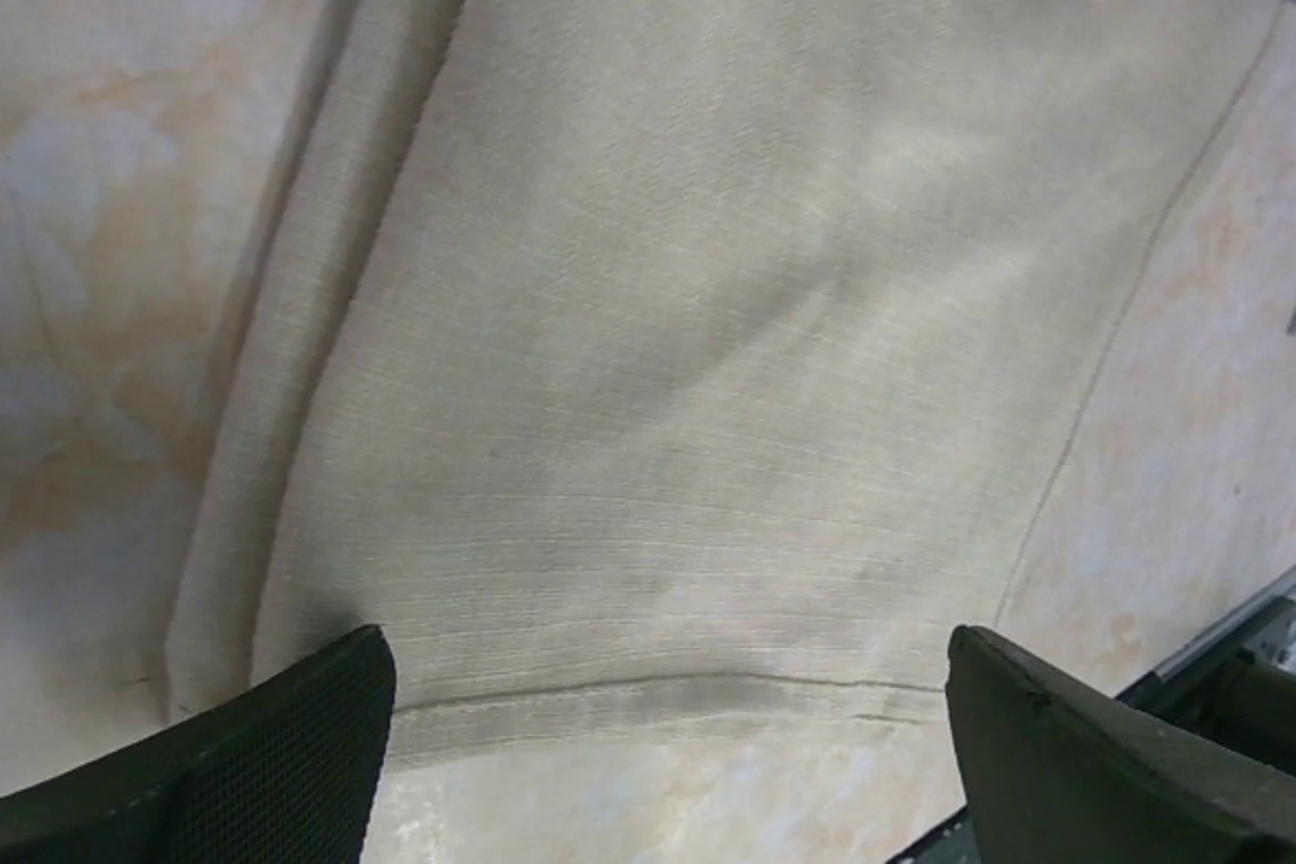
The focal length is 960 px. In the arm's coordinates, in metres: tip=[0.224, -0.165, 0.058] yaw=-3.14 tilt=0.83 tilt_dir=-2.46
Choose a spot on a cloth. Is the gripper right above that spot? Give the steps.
Cloth: pixel (710, 252)
Going straight down, the gripper lands at: (509, 559)
Offset right in the image ≈ 0.047 m
Offset up in the image ≈ 0.054 m
Image right, in the arm's axes = (cos(yaw), sin(yaw)) = (cos(-3.14), sin(-3.14)) = (-1.000, -0.002)
Image up, in the arm's axes = (-sin(yaw), cos(yaw)) = (0.002, -1.000)
Move = offset right × image right + offset up × image up = 0.047 × (-1.000, -0.002) + 0.054 × (0.002, -1.000) = (-0.047, -0.054) m
Goal = tip + move = (0.224, -0.165) + (-0.047, -0.054) = (0.177, -0.219) m
Length of the move = √((-0.047)² + (-0.054)²) = 0.072 m
Lined up (within 0.02 m)? 0.072 ≥ 0.02, so no
